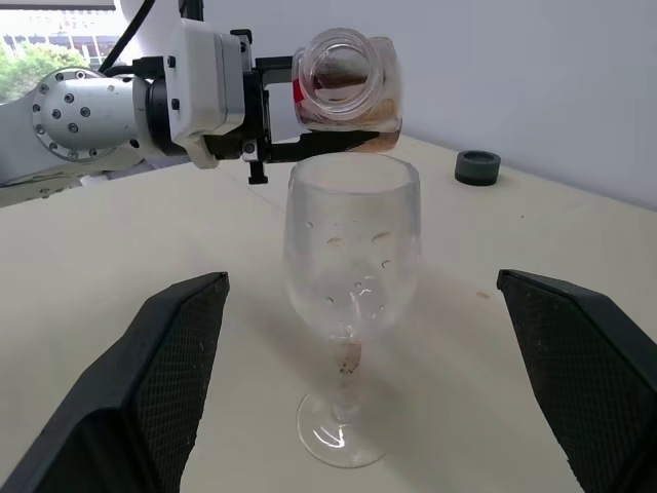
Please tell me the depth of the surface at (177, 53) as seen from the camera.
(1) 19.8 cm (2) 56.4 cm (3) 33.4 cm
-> 1
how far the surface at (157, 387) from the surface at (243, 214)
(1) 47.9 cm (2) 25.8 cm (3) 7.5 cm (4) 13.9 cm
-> 1
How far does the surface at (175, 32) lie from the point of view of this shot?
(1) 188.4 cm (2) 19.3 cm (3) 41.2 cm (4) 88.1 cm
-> 2
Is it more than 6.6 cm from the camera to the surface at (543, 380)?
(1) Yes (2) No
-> 1
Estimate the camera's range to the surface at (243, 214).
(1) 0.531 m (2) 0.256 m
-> 1
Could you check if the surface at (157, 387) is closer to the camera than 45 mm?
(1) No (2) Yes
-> 1
